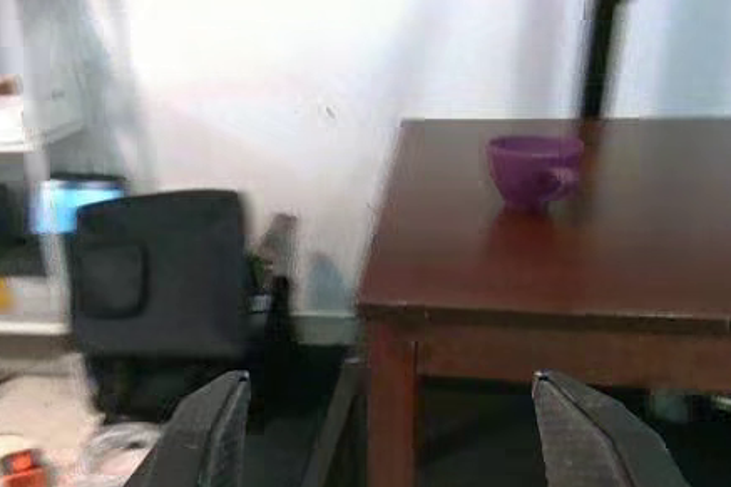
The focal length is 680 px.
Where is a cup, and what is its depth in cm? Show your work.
Pixel: (531, 169)
Edges: (490, 175), (579, 175)
Size in the image = 579 − 490 = 89 px
Physical size ≈ 7.9 cm
Depth = focal length × physical size / size in the image = 680 × 7.9 / 89 = 60.4 cm
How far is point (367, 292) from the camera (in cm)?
50.6
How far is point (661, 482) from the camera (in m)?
0.079
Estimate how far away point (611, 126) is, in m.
0.941
